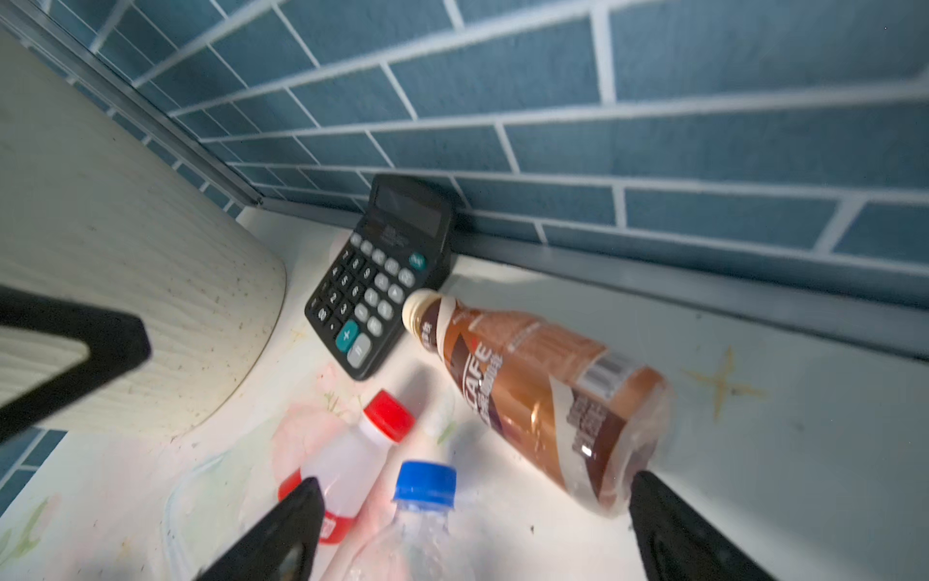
<question>Rotate this image 180 degrees: would the calculator then appear lower than the brown bottle at (578, 406)?</question>
<answer>yes</answer>
<question>Which direction should the brown bottle at (578, 406) be pushed, toward the camera or away from the camera, so it ends up the same distance from the lens as the calculator?</question>
<answer>away from the camera</answer>
<question>A caption banner slides in from one edge of the photo. From which edge, bottom or top, must it come to cover the calculator before the brown bottle at (578, 406)?</question>
<answer>top</answer>
<question>Which side of the brown bottle at (578, 406), right or left in the camera view, faces away from the calculator?</question>
<answer>right</answer>
<question>After turning the image a quarter turn counterclockwise, would the calculator sit above or below the brown bottle at (578, 406)?</question>
<answer>below</answer>
